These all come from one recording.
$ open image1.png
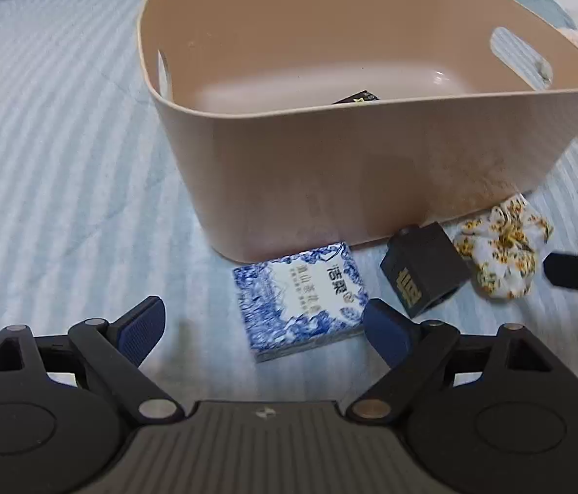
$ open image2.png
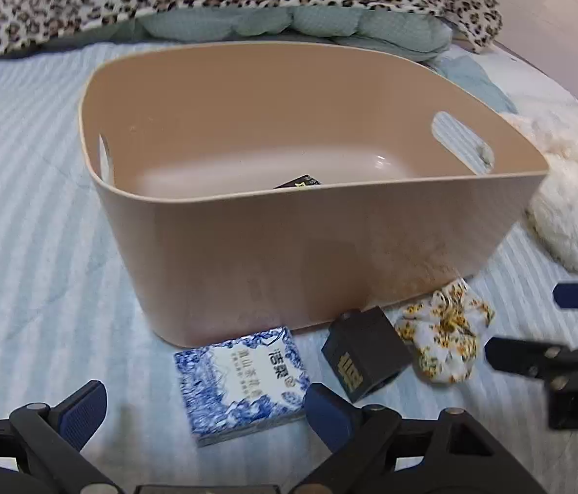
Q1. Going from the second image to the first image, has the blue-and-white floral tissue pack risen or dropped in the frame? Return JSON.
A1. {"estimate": "risen"}

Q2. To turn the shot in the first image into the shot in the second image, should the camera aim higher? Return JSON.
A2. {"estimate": "yes"}

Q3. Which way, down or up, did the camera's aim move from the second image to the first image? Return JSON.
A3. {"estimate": "down"}

